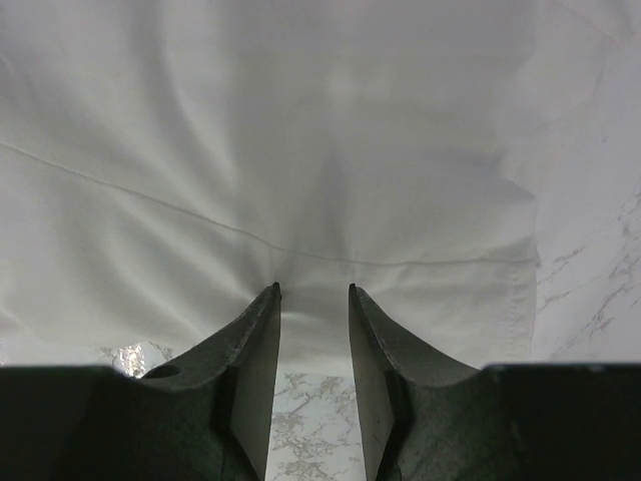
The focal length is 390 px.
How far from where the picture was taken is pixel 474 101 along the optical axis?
5.64 inches

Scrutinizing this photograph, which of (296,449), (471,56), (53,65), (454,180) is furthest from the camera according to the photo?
(296,449)

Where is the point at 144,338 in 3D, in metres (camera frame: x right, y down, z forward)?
(-0.077, 0.043, 0.171)

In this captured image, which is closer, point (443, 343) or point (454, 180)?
point (454, 180)

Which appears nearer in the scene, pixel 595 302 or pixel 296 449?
pixel 595 302

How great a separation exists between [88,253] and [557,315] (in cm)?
25.7

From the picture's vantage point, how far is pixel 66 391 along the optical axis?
34mm

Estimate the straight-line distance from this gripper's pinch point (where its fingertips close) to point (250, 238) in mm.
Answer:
34

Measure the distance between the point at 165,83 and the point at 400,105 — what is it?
7.9 cm

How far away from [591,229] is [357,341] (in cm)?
15.9

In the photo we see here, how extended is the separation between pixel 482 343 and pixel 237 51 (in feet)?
0.63

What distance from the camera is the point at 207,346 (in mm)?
90

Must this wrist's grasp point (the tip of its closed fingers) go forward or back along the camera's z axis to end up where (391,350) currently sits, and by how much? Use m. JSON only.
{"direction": "back", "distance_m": 0.062}

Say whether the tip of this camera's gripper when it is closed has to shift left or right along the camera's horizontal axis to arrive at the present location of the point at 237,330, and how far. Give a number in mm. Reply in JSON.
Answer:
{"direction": "left", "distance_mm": 19}

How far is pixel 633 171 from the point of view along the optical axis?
18.4 centimetres

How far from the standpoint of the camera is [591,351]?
28.2cm

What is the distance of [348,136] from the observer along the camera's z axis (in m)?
0.14

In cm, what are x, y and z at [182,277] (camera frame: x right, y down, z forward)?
(-5.5, 1.4, 15.9)

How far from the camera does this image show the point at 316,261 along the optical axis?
169 mm

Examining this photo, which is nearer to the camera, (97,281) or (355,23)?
(355,23)

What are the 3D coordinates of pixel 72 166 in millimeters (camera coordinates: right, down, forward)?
(-81, -25, 128)

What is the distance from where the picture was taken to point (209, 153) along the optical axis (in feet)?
0.44

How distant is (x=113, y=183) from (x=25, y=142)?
27 mm

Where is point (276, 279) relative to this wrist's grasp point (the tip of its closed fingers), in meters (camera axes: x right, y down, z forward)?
(-0.016, -0.005, 0.021)

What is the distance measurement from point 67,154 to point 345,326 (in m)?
0.14

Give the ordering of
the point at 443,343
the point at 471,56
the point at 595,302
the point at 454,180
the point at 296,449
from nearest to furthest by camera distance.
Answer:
the point at 471,56, the point at 454,180, the point at 443,343, the point at 595,302, the point at 296,449

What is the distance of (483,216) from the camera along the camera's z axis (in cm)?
17.3
